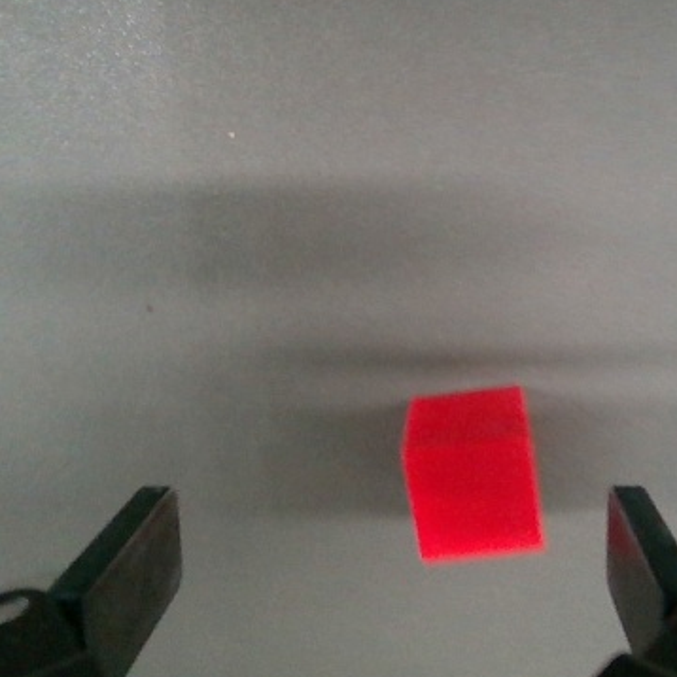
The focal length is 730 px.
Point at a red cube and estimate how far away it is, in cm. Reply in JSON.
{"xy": [473, 471], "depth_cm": 19.7}
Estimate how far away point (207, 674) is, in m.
0.25
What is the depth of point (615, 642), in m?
0.24
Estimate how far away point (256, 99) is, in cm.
21.1
